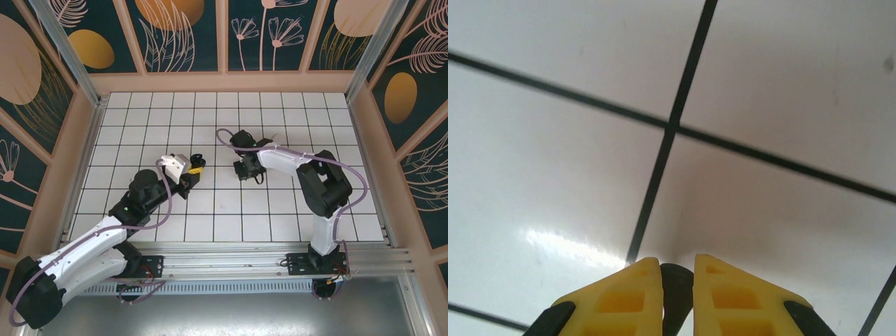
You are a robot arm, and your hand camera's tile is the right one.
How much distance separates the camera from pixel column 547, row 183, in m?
0.104
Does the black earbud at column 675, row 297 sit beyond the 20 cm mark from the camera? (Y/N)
N.
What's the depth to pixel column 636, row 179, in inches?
4.0
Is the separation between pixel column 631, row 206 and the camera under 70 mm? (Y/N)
N.
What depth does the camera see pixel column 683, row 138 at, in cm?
9.9
